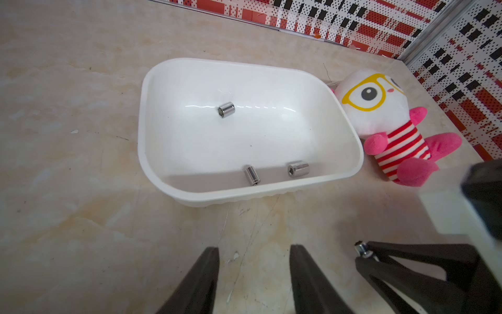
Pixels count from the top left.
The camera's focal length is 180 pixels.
(1) Does the storage box at <141, 136> lie left or right of the jaws?
Solution: left
(2) Quick check: fingertips to the storage box at <141, 136>, along the approach axis, how far?
Solution: 3.0 inches
